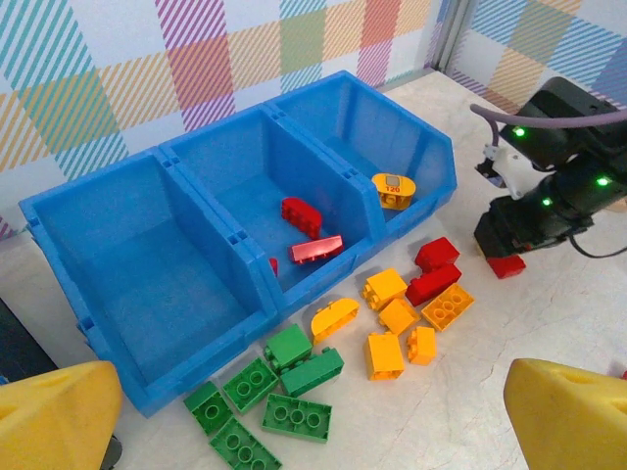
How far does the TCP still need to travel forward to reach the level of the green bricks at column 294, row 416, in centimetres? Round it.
19 centimetres.
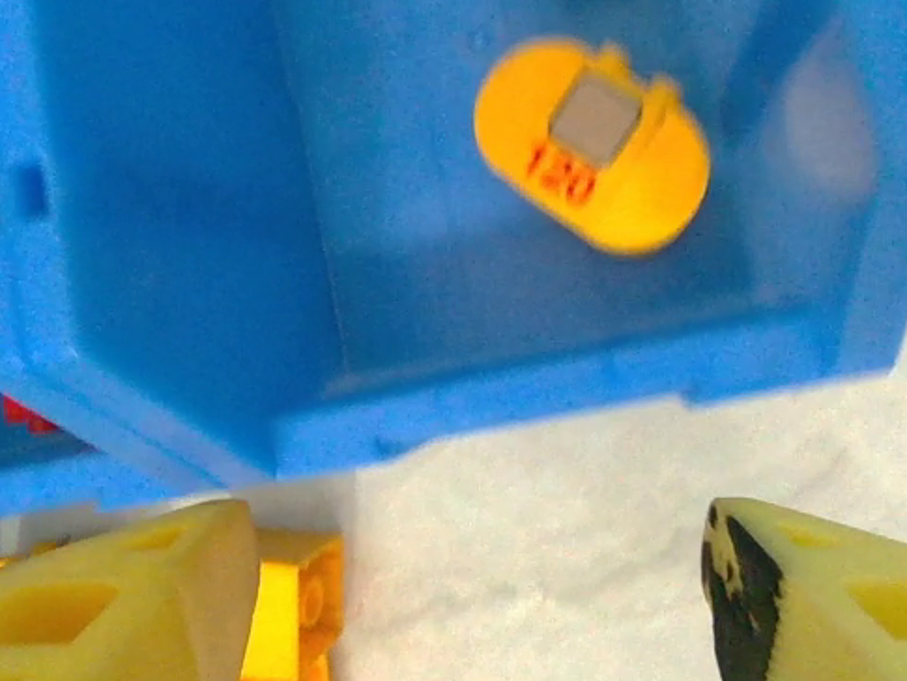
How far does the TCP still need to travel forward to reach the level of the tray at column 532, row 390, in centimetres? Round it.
7 centimetres.
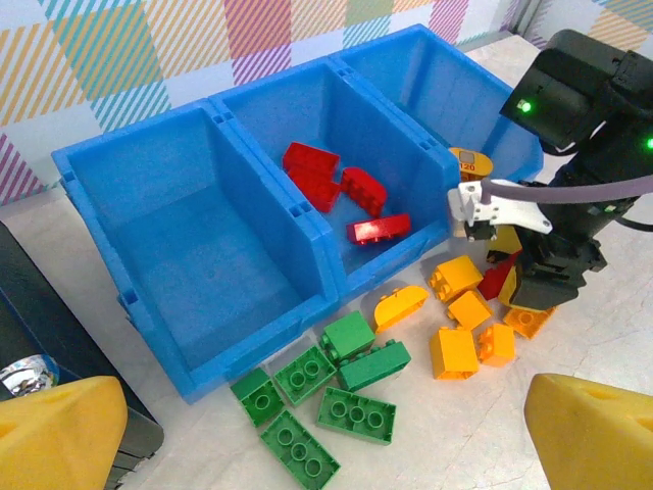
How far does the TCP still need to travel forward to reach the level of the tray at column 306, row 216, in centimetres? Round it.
24 centimetres.
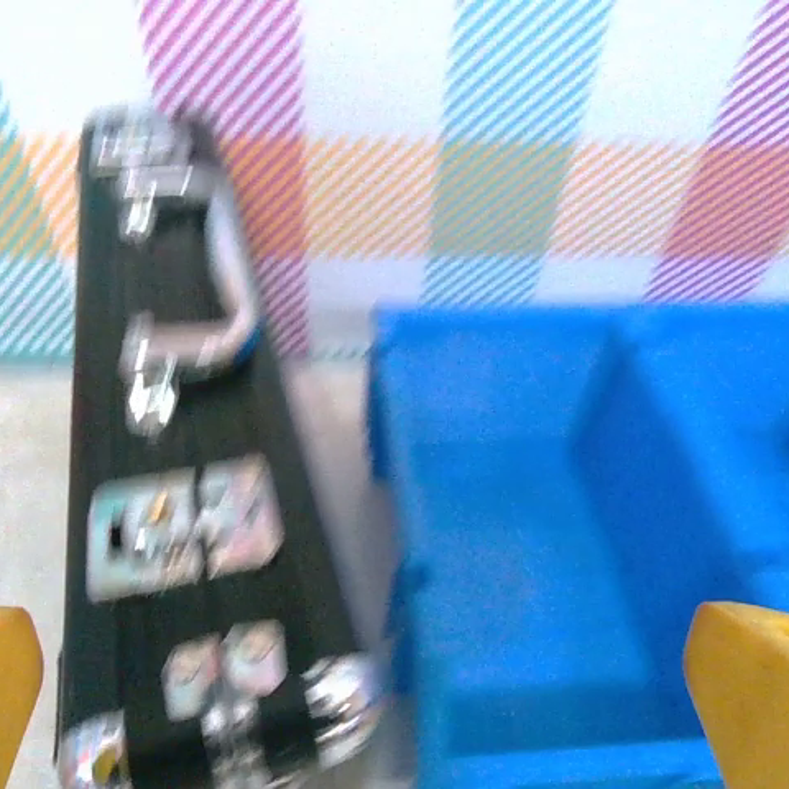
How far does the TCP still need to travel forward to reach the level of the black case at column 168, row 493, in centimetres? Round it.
6 centimetres.
